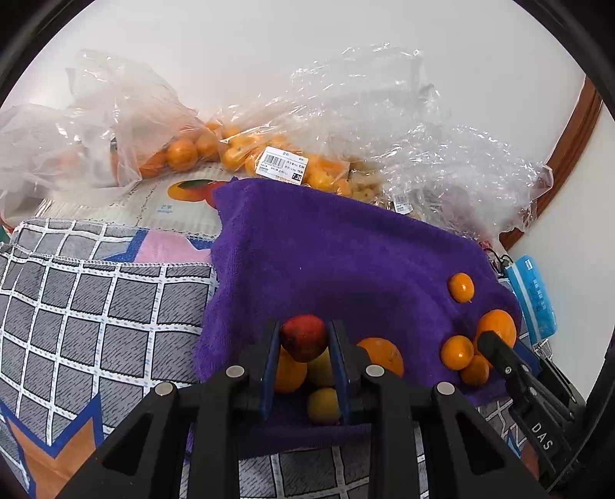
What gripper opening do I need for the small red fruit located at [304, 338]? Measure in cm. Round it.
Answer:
roughly 2 centimetres
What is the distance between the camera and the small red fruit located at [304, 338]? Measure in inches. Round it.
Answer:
roughly 4 inches
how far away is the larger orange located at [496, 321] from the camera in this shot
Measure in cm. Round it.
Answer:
roughly 13 centimetres
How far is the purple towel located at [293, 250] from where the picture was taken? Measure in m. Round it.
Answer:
roughly 0.20 metres
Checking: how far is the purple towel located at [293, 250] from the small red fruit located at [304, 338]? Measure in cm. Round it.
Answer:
roughly 11 centimetres
